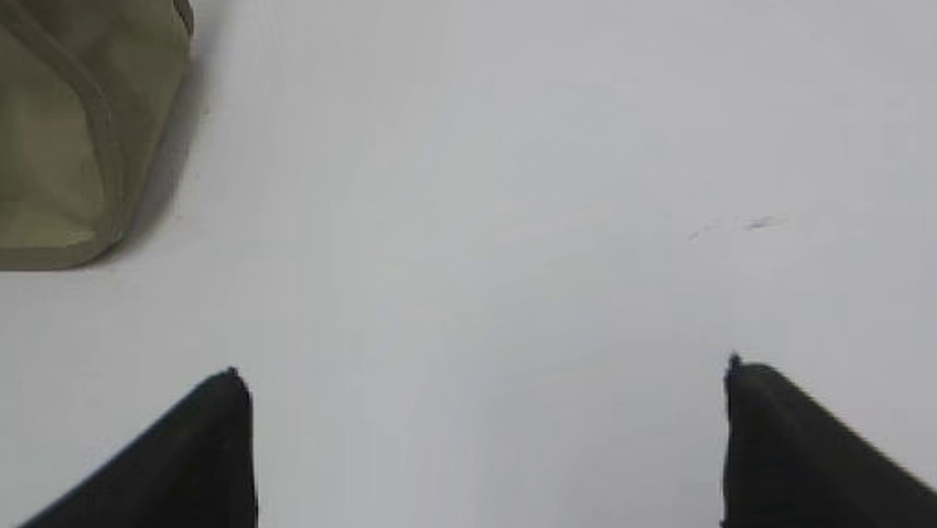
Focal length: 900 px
**Question:** What up/down adjustment of the end effector, in its own frame, centers it on the bag near (48, 12)?
**Answer:** up by 14 millimetres

**Question:** How far must I translate sideways so my jaws align with the bag near (48, 12)?
**Answer:** left by 165 millimetres

**Question:** Would the bag near (48, 12) remain out ahead of the end effector after it moves 100 millimetres forward? (Y/N)
**Answer:** Y

